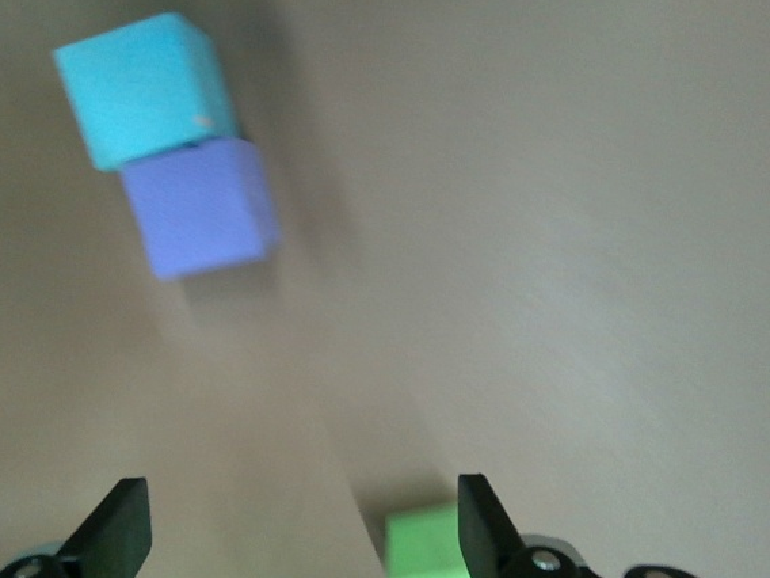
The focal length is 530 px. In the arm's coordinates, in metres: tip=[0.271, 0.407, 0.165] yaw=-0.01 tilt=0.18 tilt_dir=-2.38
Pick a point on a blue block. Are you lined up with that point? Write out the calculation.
Blue block: pixel (144, 84)
Going straight down, the gripper lands at: (354, 319)
Gap right in the image ≈ -0.096 m
Gap up in the image ≈ 0.135 m
Image right, in the arm's axes = (cos(yaw), sin(yaw)) = (cos(-0.01), sin(-0.01)) = (1.000, -0.010)
Image up, in the arm's axes = (-sin(yaw), cos(yaw)) = (0.010, 1.000)
Move = gap right · image right + gap up · image up = -0.096 · (1.000, -0.010) + 0.135 · (0.010, 1.000) = (-0.095, 0.136) m
Target = tip + move = (0.271, 0.407) + (-0.095, 0.136) = (0.176, 0.543) m
Distance to move = √((-0.095)² + 0.136²) = 0.166 m
Lined up (within 0.02 m)? 0.166 ≥ 0.02, so no
